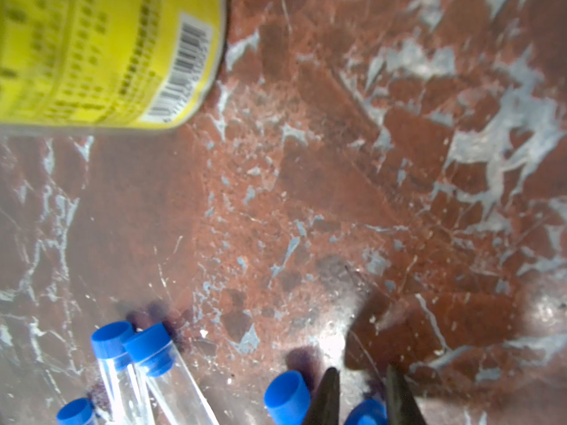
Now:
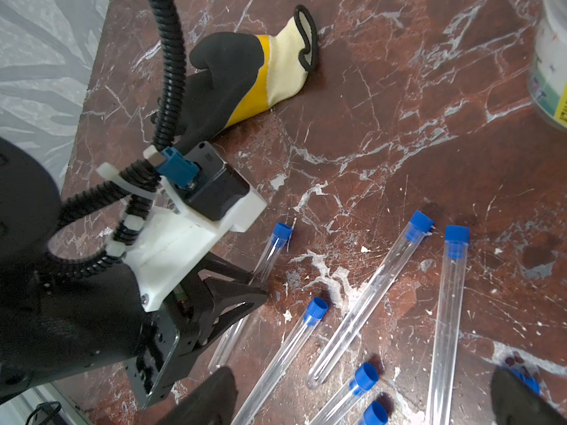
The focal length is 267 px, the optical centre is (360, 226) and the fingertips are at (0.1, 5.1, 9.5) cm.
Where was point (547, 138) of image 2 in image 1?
[148, 152]
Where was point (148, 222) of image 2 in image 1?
out of view
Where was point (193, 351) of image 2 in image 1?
out of view
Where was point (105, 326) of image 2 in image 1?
out of view
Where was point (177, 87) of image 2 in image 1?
out of view
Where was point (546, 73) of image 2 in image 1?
out of view
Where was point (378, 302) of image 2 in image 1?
out of view
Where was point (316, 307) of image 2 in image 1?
out of view
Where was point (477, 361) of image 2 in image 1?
out of view
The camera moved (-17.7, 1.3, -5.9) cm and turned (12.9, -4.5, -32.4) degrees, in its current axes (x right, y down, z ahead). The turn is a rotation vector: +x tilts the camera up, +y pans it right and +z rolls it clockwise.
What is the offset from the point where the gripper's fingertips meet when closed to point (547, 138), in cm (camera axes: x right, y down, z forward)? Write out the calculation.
Same point in image 1: (148, 152)
Lens distortion: small
Without the rotation = (148, 152) rotated by (-12.9, 4.5, 32.4) degrees = (240, 130)
Parallax in x = 240 - 547 = -307 px
Pixels from centre = 240 - 360 = -120 px
Depth = (focal length * move right - pixels from centre * move ahead) / parallax = (267 * (-17.7) - (-120) * (-5.9)) / (-307) = (-4725.9 - 708) / (-307) = -5433.9 / (-307) = 17.7 cm
Right of the camera ~ 12.4 cm
Down from the camera ~ -5.5 cm
From the fingertips = (right, down, depth) - fingertips = (12.4, -5.5, 17.7) - (0.1, 5.1, 9.5) = (12.3, -10.6, 8.2) cm
Would the fingertips close on that exact spot? no
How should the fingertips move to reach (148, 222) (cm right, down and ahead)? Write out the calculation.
Same point in image 1: out of view, so can't triangulate
Estimated depth ~ 15.8 cm
Right of the camera = (x - centre x) * depth / focal length = (148 - 360) * 15.8 / 267 = -12.5 cm
Down from the camera = (y - centre y) * depth / focal length = (222 - 226) * 15.8 / 267 = -0.2 cm
From the fingertips = (right, down, depth) - fingertips = (-12.5, -0.2, 15.8) - (0.1, 5.1, 9.5) = (-12.6, -5.3, 6.3) cm
Would the fingertips close on that exact spot? no
